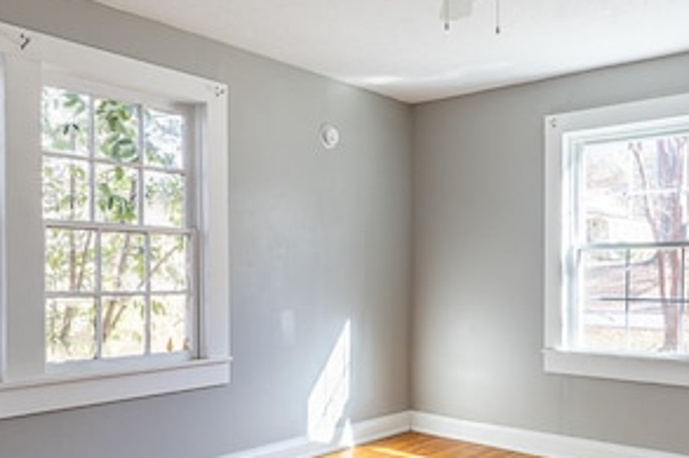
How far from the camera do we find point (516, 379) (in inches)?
172

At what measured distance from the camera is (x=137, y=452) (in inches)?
137

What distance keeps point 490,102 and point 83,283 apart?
9.57 ft

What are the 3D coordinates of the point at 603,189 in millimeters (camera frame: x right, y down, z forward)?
(1705, -256, 4119)

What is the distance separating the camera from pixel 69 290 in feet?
11.1

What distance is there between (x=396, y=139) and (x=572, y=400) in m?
2.32

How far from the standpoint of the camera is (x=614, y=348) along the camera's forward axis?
156 inches

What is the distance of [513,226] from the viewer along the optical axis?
4.47m

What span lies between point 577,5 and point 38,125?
2606 millimetres

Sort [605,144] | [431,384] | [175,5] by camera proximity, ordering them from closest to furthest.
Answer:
[175,5] < [605,144] < [431,384]

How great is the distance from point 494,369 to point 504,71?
2.05 m

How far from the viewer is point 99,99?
3.58 m

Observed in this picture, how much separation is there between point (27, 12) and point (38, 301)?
51.9 inches

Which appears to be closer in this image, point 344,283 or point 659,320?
point 659,320

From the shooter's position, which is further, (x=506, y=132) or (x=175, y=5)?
(x=506, y=132)

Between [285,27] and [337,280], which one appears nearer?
[285,27]

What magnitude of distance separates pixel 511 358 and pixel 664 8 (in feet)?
7.88

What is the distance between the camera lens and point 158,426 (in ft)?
11.7

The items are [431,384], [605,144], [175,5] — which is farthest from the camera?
[431,384]

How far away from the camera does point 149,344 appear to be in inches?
144

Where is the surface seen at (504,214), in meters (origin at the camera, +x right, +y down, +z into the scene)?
(1.15, -0.09, 4.53)

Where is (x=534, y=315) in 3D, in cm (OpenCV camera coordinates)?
(132, 60, 431)

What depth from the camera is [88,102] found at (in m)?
3.53
